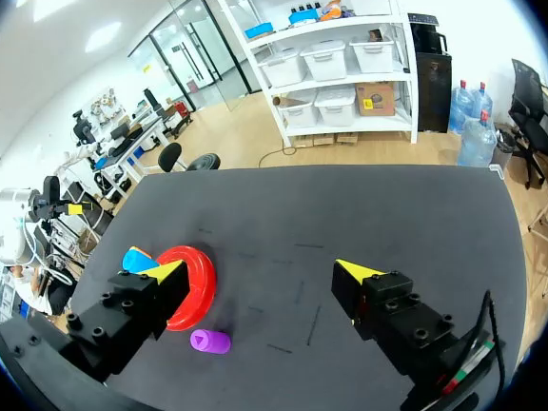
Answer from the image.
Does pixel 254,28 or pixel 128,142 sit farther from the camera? pixel 128,142
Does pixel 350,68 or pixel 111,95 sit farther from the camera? pixel 111,95
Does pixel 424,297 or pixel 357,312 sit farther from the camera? pixel 424,297
